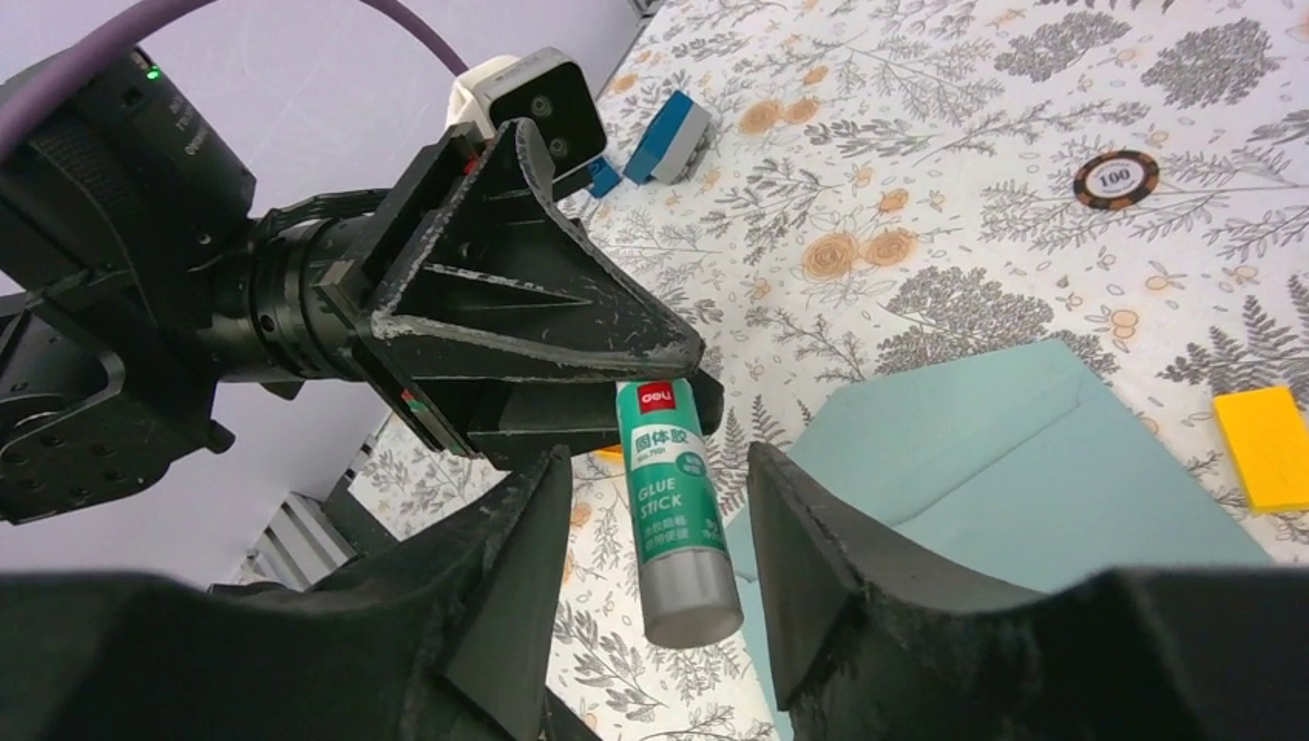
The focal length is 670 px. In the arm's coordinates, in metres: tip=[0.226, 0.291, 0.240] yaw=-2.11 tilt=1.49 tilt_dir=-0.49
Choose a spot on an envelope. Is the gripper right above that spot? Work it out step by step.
Envelope: pixel (984, 448)
Spot straight below the gripper: (657, 460)
Offset right in the picture ≈ 0.046 m
Offset up in the picture ≈ 0.094 m
Picture right, in the arm's axes = (cos(yaw), sin(yaw)) = (cos(-2.11), sin(-2.11)) = (-0.513, -0.858)
Picture up, in the arm's axes = (-sin(yaw), cos(yaw)) = (0.858, -0.513)
Move = offset right * picture right + offset up * picture up = 0.046 * (-0.513, -0.858) + 0.094 * (0.858, -0.513) = (0.057, -0.088) m
Goal = tip + move = (0.226, 0.291) + (0.057, -0.088) = (0.283, 0.203) m
Length of the move = sqrt(0.057^2 + (-0.088)^2) = 0.105 m
Lined up (within 0.02 m)? 0.105 >= 0.02, so no
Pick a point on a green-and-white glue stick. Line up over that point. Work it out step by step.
Green-and-white glue stick: pixel (689, 585)
Spot straight below the gripper: (657, 460)
Offset right in the picture ≈ 0.012 m
Offset up in the picture ≈ -0.031 m
Picture right, in the arm's axes = (cos(yaw), sin(yaw)) = (cos(-2.11), sin(-2.11)) = (-0.513, -0.858)
Picture up, in the arm's axes = (-sin(yaw), cos(yaw)) = (0.858, -0.513)
Move = offset right * picture right + offset up * picture up = 0.012 * (-0.513, -0.858) + (-0.031) * (0.858, -0.513) = (-0.033, 0.006) m
Goal = tip + move = (0.226, 0.291) + (-0.033, 0.006) = (0.193, 0.297) m
Length of the move = sqrt((-0.033)^2 + 0.006^2) = 0.034 m
Lined up already (within 0.02 m)? 0.034 >= 0.02, so no
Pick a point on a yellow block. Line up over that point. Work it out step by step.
Yellow block: pixel (1261, 423)
Spot straight below the gripper: (657, 460)
Offset right in the picture ≈ 0.152 m
Offset up in the picture ≈ 0.070 m
Picture right, in the arm's axes = (cos(yaw), sin(yaw)) = (cos(-2.11), sin(-2.11)) = (-0.513, -0.858)
Picture up, in the arm's axes = (-sin(yaw), cos(yaw)) = (0.858, -0.513)
Move = offset right * picture right + offset up * picture up = 0.152 * (-0.513, -0.858) + 0.070 * (0.858, -0.513) = (-0.018, -0.166) m
Goal = tip + move = (0.226, 0.291) + (-0.018, -0.166) = (0.208, 0.125) m
Length of the move = sqrt((-0.018)^2 + (-0.166)^2) = 0.167 m
Lined up already (within 0.02 m)? 0.167 >= 0.02, so no
